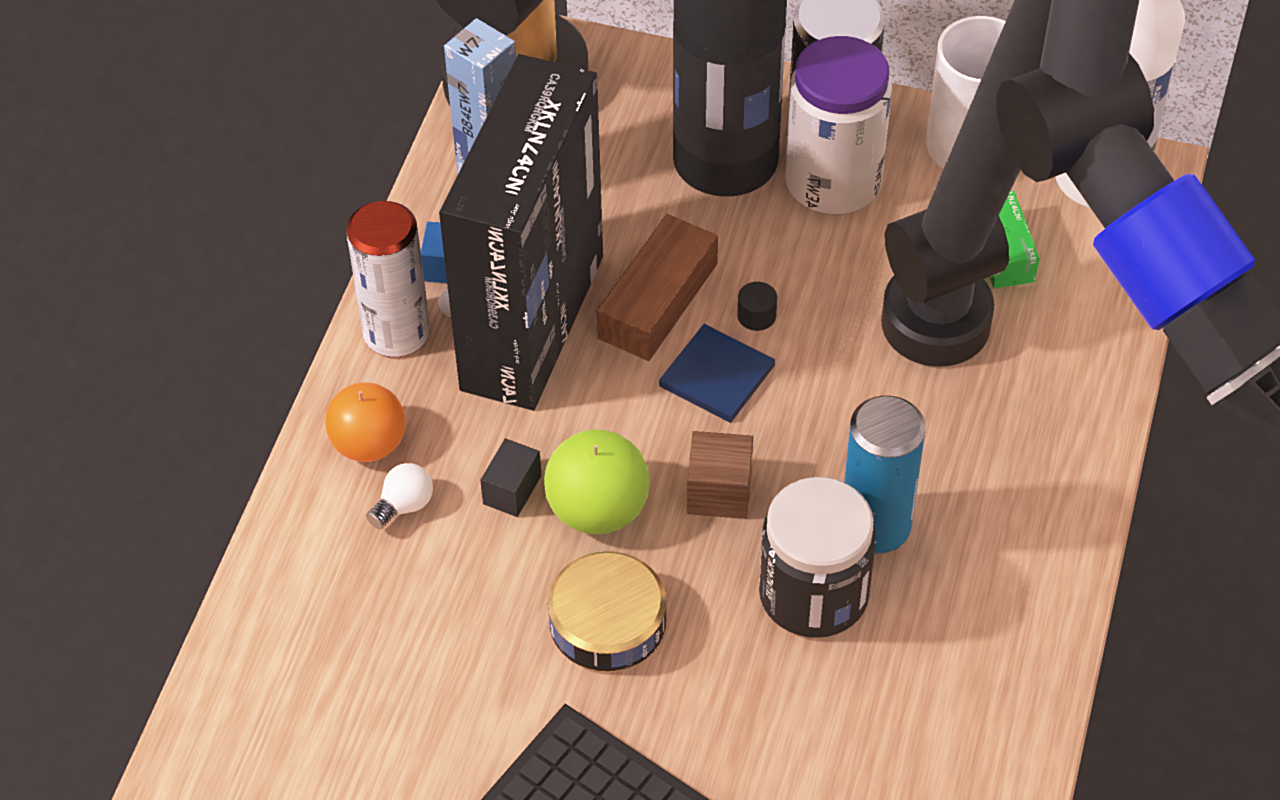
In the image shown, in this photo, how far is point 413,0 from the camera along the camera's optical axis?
3.426 meters

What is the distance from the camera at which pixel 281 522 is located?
187.1 cm

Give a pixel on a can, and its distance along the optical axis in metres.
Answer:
(607,611), 1.781 metres

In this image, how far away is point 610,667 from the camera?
1.783 meters

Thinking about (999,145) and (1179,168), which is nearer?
(999,145)

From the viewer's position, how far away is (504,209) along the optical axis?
176.6cm

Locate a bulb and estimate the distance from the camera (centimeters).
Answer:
(401, 494), 184.8 centimeters

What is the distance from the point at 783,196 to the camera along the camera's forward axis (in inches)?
80.87

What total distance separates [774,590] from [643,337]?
0.850 ft

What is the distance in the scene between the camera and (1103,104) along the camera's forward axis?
58.51 inches

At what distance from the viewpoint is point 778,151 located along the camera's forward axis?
6.767ft

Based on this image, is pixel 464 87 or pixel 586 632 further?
pixel 464 87

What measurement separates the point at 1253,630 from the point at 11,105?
1.733m

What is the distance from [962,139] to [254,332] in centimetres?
152.9

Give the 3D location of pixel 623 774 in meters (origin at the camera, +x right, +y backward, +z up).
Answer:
(-0.011, -1.725, -0.259)

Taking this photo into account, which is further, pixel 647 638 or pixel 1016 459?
pixel 1016 459

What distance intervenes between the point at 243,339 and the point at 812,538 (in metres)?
1.487

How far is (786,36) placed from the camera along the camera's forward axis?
2.501 m

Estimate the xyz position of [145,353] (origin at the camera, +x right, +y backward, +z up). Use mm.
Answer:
(-608, -3073, 57)
